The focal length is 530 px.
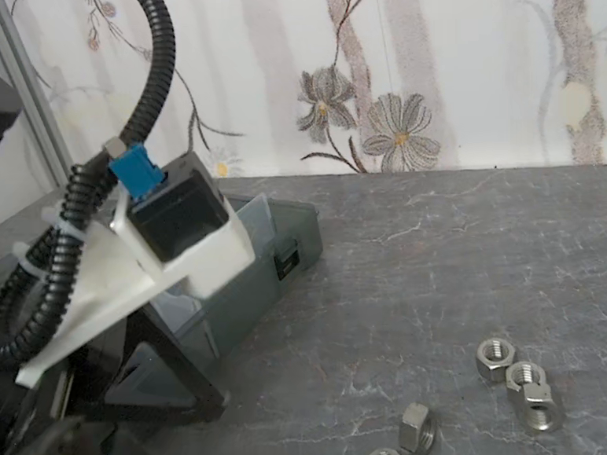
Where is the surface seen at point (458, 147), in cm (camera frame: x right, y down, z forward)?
(18.8, -9.2, 61.8)

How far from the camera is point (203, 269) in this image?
0.209 metres

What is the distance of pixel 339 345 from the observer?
1.413ft

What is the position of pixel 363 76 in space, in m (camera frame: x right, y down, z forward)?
(0.076, -0.174, 0.627)

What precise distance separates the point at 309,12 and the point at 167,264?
48.7cm

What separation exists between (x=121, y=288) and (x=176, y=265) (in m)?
0.022

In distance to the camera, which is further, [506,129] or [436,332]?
[506,129]

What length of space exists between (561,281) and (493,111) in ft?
0.768

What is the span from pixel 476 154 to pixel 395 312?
258 mm

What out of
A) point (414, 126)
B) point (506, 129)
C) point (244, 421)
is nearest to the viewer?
point (244, 421)

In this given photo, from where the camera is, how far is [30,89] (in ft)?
2.777

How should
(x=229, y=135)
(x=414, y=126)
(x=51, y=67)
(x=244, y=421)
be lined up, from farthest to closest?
(x=51, y=67), (x=229, y=135), (x=414, y=126), (x=244, y=421)

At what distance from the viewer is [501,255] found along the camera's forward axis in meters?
0.462

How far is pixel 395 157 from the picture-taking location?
0.660 meters

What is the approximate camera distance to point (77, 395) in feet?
0.740

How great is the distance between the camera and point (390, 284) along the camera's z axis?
1.556 feet

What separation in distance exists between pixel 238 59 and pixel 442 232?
0.351 m

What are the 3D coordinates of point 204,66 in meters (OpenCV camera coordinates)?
(-0.133, -0.209, 0.719)

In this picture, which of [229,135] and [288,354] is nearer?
[288,354]

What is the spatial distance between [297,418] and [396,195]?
0.299 m

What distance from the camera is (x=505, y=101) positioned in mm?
571

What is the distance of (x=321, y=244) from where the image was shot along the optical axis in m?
0.566

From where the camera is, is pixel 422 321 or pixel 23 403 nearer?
pixel 23 403
